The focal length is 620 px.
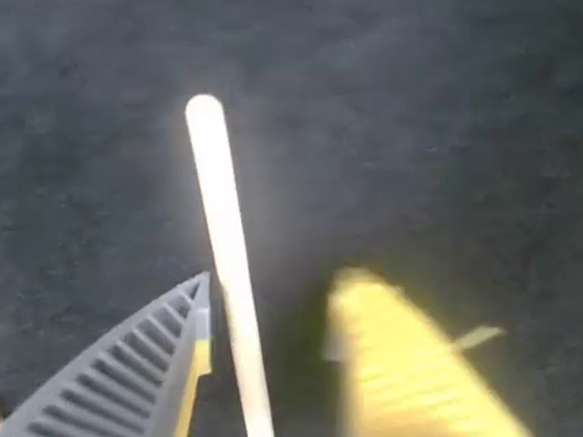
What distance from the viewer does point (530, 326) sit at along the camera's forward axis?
0.142 m

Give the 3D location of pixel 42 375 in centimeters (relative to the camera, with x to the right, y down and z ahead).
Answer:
(-5.8, 3.6, 14.4)

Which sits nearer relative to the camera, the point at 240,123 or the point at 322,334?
the point at 240,123

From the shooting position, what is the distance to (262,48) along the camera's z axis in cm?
10.7

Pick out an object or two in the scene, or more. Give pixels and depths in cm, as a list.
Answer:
- single loose chopstick (215, 198): 12.2 cm

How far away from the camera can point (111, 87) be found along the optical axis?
110 mm

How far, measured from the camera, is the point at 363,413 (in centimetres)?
9.0

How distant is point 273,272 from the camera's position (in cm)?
13.3

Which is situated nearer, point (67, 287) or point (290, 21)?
point (290, 21)

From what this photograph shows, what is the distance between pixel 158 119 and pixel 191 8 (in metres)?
0.021

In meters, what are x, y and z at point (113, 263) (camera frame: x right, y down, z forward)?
(-0.037, 0.009, 0.129)

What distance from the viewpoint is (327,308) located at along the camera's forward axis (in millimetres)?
138

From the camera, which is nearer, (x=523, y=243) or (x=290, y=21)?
(x=290, y=21)

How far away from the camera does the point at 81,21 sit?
10.4 centimetres

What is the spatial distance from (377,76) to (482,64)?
1.9 centimetres

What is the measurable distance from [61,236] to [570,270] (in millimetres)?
107

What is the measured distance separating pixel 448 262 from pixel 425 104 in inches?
1.44

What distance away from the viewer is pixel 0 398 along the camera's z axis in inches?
5.82
